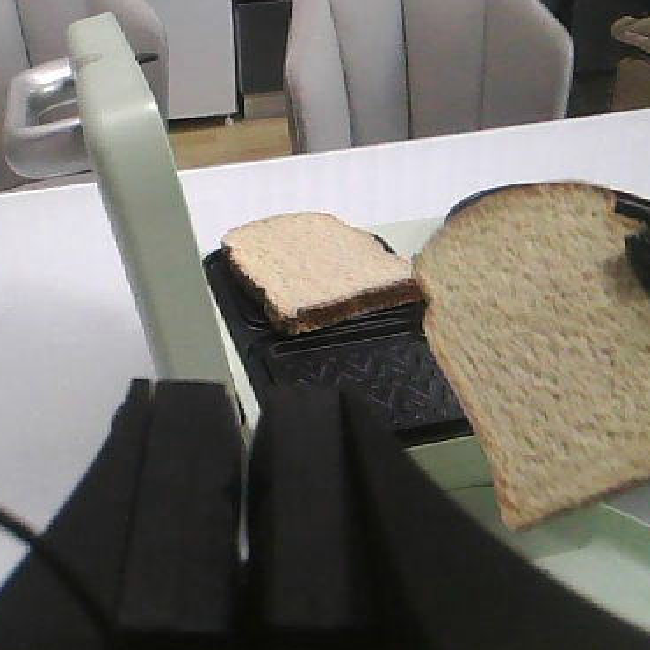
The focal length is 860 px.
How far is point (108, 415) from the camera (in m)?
0.556
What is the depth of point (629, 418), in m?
0.325
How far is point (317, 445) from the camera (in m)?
0.098
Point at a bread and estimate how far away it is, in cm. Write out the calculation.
Location: (596, 383)
Edge pixels: (528, 187), (647, 478)
Apparent span = sqrt((647 - 528)^2 + (478 - 187)^2) = 314 px
Physical span ≈ 13.2 cm
Distance from the camera = focal length * physical span / apparent span = 860 * 13.2 / 314 = 36.2 cm
